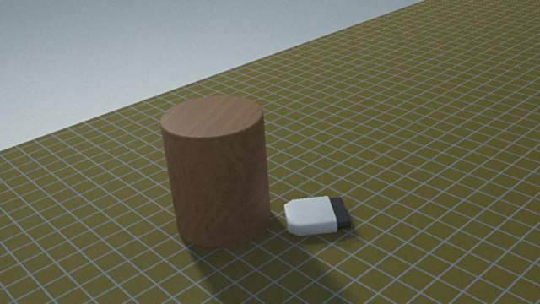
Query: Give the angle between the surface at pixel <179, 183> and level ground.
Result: 90°
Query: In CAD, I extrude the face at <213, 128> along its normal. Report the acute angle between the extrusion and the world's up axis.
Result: 0°
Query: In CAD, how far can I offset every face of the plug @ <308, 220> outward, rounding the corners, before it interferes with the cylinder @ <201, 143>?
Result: 0.01 m
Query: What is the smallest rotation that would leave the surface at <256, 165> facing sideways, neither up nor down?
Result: 0°
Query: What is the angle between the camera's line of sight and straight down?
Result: 62°
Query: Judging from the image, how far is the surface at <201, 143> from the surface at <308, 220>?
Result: 0.09 m
